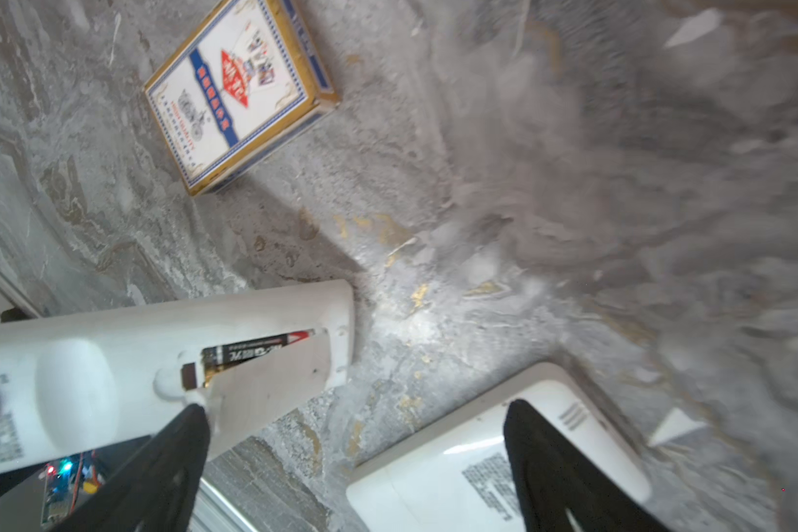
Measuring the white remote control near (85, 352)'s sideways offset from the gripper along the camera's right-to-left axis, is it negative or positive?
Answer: positive
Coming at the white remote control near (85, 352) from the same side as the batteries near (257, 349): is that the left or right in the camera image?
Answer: right
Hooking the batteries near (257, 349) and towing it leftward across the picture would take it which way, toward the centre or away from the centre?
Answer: away from the centre
